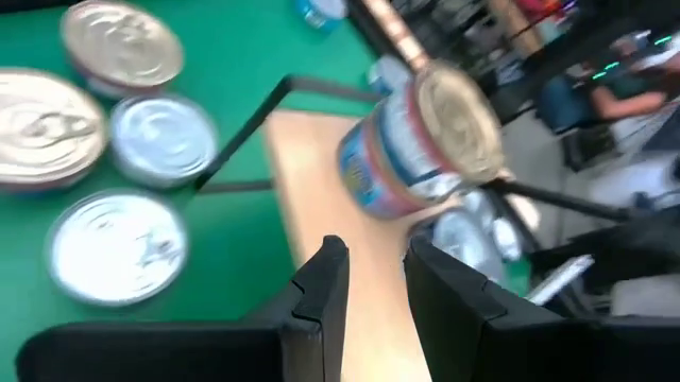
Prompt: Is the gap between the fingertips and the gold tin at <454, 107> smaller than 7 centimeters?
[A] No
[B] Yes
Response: [A]

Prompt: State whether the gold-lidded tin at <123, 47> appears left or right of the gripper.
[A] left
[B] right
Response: [A]

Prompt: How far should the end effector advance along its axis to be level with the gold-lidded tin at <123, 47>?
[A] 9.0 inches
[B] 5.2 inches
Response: [A]

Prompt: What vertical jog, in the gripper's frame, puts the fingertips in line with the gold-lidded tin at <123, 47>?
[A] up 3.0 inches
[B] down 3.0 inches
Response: [A]

